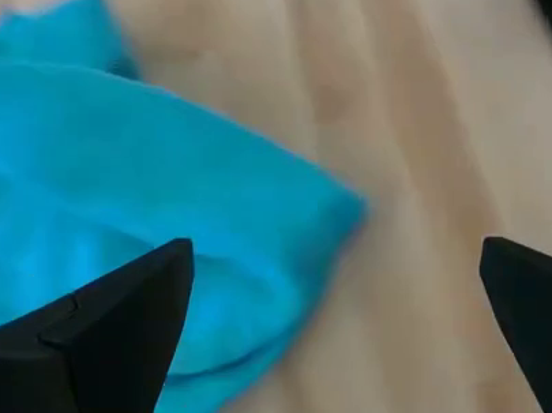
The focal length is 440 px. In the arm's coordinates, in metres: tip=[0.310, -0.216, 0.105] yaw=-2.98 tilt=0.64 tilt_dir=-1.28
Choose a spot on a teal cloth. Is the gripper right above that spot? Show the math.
Teal cloth: at (97, 168)
Going straight down, the gripper lands at: (344, 280)
Gap right in the picture ~ -0.113 m
Gap up in the picture ~ 0.049 m
Picture right, in the arm's axes = (cos(yaw), sin(yaw)) = (cos(-2.98), sin(-2.98)) = (-0.987, -0.161)
Picture up, in the arm's axes = (-sin(yaw), cos(yaw)) = (0.161, -0.987)
Move = gap right * picture right + gap up * picture up = -0.113 * (-0.987, -0.161) + 0.049 * (0.161, -0.987) = (0.119, -0.030) m
New position = tip + move = (0.310, -0.216) + (0.119, -0.030) = (0.429, -0.246) m
Distance to move = sqrt(0.119**2 + (-0.030)**2) = 0.123 m
Lined up (within 0.02 m)? 0.123 >= 0.02, so no
